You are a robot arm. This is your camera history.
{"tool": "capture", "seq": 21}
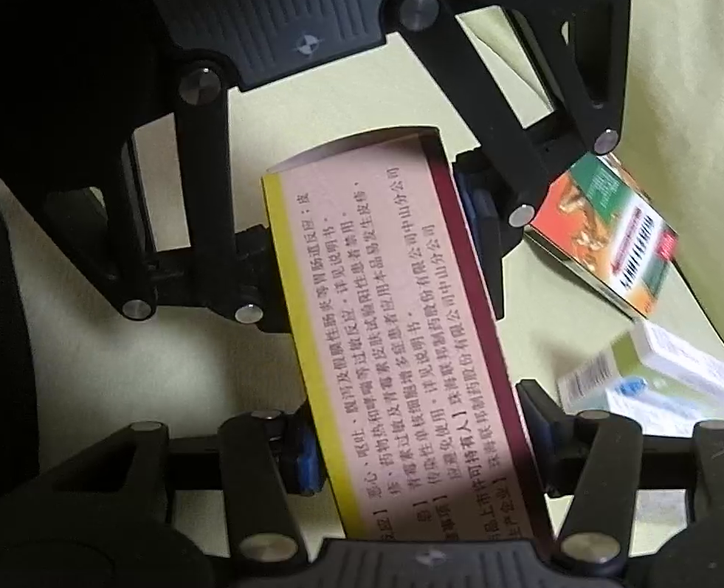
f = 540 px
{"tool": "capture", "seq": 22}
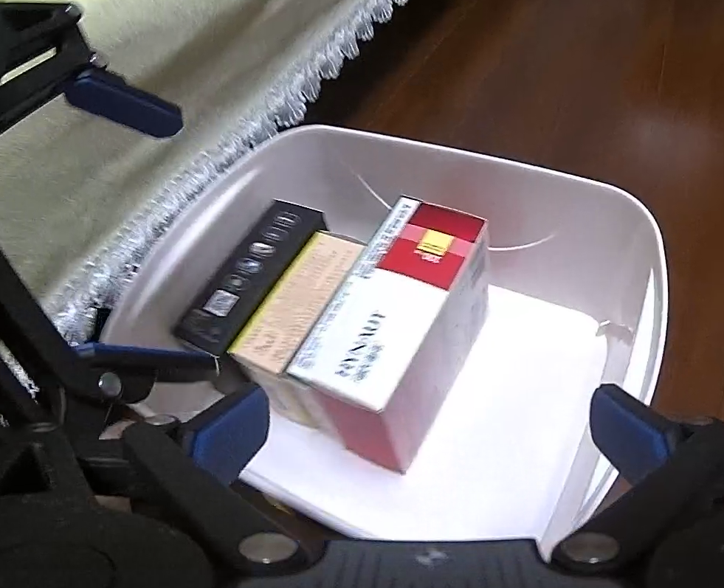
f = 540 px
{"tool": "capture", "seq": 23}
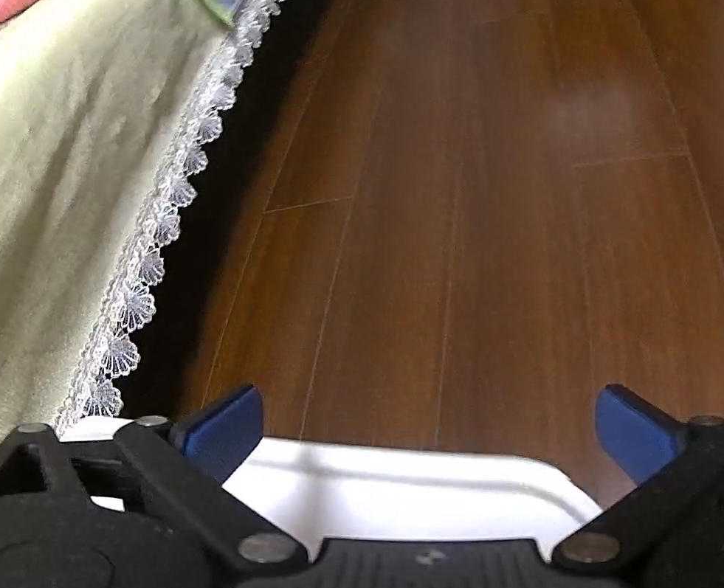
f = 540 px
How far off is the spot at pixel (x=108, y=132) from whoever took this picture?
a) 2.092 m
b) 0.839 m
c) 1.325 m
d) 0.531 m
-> d) 0.531 m
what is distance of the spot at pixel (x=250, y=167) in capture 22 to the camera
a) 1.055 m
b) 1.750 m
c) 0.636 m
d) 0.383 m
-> d) 0.383 m
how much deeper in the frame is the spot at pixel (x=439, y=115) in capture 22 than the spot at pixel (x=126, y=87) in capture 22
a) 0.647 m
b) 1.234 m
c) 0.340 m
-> a) 0.647 m
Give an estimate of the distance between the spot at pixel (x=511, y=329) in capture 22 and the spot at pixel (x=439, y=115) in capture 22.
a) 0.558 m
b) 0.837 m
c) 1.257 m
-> a) 0.558 m
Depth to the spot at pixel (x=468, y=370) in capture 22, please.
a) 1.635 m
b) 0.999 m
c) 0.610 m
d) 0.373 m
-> d) 0.373 m
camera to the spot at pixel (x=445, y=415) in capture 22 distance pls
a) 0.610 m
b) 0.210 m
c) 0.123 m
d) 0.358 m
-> d) 0.358 m
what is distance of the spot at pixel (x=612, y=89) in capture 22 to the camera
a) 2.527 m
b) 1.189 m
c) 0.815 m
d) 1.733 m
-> c) 0.815 m
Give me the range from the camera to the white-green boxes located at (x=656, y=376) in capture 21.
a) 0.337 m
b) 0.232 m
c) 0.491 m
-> b) 0.232 m
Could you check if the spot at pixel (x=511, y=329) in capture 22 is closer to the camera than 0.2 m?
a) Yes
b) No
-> b) No
